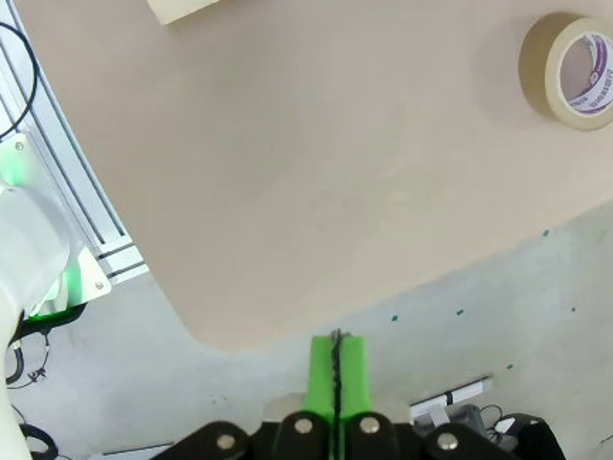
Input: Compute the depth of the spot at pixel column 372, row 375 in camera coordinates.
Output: I'd say 182.5 centimeters.
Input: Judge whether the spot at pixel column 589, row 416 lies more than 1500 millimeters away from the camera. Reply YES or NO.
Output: YES
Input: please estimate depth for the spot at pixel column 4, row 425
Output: About 35.4 centimeters.
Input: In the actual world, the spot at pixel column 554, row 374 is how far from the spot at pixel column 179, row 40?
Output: Close to 216.3 centimeters.
